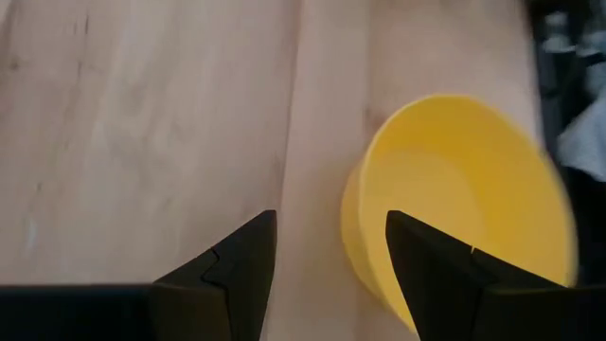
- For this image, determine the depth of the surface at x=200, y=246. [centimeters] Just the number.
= 15.1
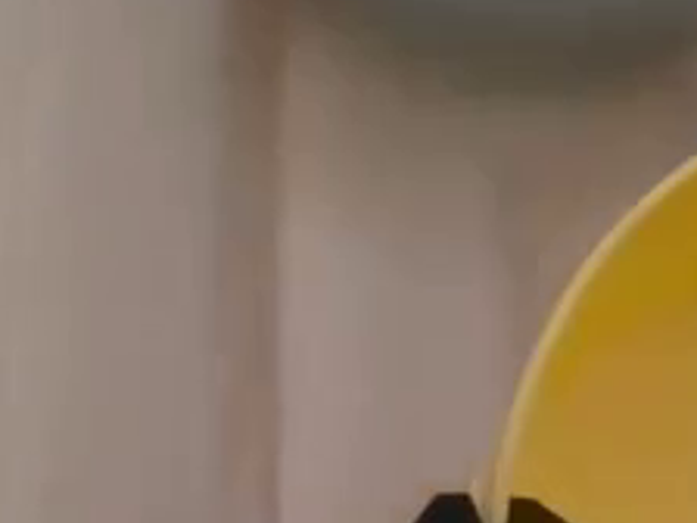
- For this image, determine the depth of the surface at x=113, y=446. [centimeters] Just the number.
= 19.1
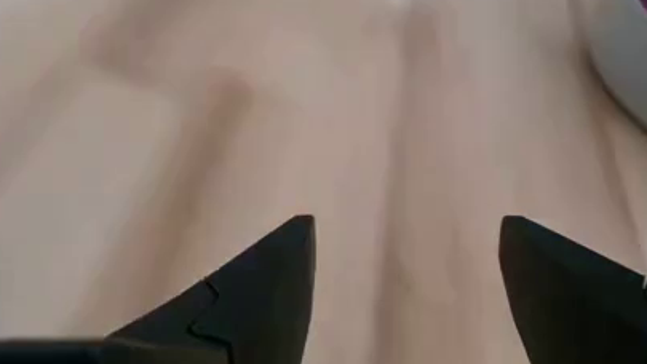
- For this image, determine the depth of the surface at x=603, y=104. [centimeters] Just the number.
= 32.5
